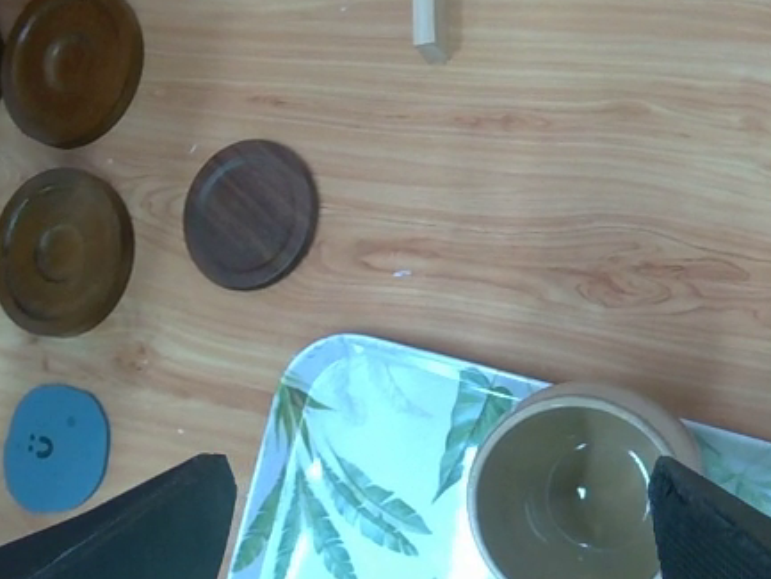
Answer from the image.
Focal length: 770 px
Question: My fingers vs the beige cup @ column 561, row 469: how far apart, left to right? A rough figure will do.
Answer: In the left-right direction, the beige cup @ column 561, row 469 is displaced from the claw by 2 in right.

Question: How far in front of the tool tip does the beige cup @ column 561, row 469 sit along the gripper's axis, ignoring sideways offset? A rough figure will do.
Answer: Counting only the direction the gripper points, the beige cup @ column 561, row 469 is ahead of the jaw tips by 4 in.

